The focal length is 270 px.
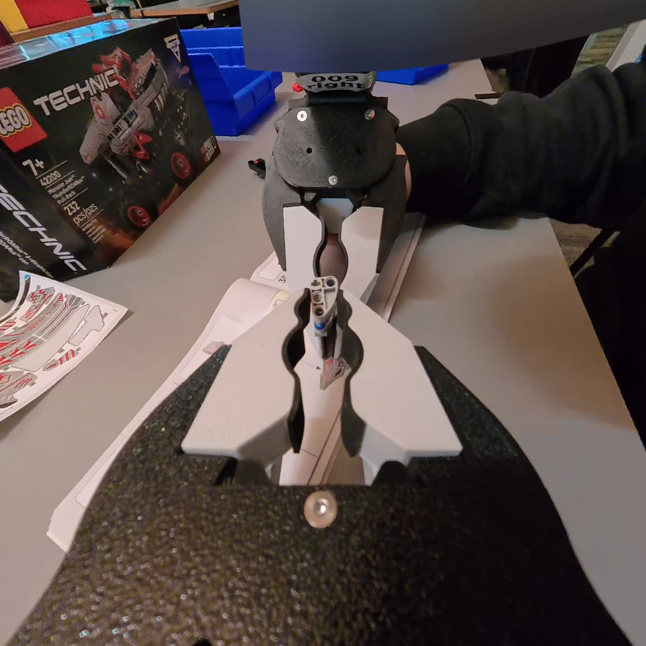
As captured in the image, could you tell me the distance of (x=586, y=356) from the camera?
184 millimetres

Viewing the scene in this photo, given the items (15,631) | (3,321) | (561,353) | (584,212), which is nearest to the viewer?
(15,631)

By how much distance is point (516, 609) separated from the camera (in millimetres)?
39

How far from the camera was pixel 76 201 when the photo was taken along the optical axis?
23.5 cm

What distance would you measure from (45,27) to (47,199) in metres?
1.960

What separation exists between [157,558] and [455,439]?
6.4cm

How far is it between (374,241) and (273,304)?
96mm

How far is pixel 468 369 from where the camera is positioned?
0.184 meters

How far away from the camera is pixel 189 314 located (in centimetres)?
22.9

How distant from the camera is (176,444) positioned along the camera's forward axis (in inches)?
2.54

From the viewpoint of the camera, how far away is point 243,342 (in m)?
0.097

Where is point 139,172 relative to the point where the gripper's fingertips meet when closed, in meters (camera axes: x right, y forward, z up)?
(-0.195, 0.135, 0.145)

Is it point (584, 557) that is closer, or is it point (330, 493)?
point (330, 493)

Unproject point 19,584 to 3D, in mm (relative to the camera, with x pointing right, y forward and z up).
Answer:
(-148, 132, -128)

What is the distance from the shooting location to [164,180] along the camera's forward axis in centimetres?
32.2

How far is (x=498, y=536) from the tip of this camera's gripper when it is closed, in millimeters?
121

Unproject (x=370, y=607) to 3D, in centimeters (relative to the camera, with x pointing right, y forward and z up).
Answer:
(0.7, 3.9, -4.1)

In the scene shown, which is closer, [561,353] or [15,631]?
[15,631]

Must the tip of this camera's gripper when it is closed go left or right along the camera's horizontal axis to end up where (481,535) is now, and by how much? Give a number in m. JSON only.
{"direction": "right", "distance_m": 0.027}

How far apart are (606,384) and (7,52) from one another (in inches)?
19.82

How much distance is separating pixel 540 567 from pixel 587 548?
0.446 feet

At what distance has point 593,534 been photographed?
13.0cm

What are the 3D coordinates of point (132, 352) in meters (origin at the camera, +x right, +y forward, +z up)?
(-0.148, 0.210, -0.023)

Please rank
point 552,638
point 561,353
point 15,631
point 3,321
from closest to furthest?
point 552,638, point 15,631, point 561,353, point 3,321

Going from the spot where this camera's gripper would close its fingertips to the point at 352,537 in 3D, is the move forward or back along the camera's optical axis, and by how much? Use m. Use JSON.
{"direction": "back", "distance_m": 0.106}

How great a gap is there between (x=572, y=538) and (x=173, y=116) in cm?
49.5
